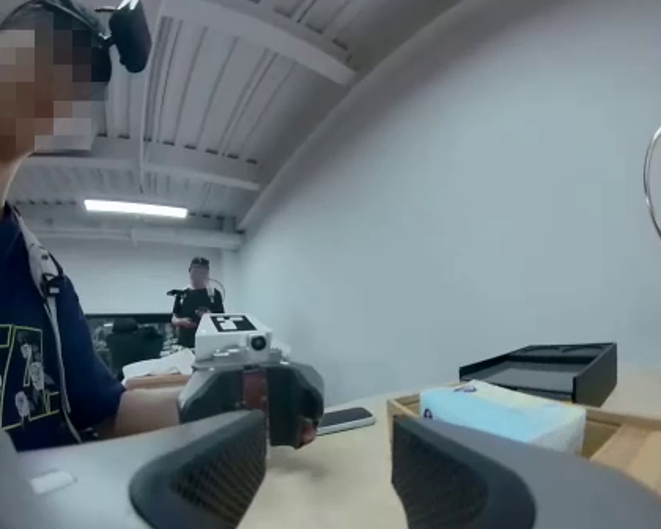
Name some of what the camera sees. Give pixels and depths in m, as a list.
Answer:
- black box [537,372]: 0.302 m

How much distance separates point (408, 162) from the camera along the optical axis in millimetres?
1414

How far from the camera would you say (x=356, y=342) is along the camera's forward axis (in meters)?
1.64

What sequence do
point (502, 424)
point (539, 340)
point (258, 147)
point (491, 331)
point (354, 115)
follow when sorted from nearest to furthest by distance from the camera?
1. point (502, 424)
2. point (539, 340)
3. point (491, 331)
4. point (354, 115)
5. point (258, 147)

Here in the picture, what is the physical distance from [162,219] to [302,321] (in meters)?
2.91

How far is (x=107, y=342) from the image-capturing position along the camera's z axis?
2.01 metres

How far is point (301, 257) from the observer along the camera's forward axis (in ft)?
7.54

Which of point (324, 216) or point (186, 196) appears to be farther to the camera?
point (186, 196)

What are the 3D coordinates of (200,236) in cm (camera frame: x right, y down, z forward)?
(-205.7, -48.6, 354.2)

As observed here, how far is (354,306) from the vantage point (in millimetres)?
1686

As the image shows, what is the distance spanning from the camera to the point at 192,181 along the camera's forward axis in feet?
10.15

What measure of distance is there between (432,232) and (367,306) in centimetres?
64.6

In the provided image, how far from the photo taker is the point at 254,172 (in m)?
2.90

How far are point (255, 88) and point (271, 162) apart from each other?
87.9cm

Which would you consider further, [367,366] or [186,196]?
[186,196]

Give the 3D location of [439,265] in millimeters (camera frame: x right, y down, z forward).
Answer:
(585, -7, 1216)

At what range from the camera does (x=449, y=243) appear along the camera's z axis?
1.19 m

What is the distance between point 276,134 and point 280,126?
12.6cm
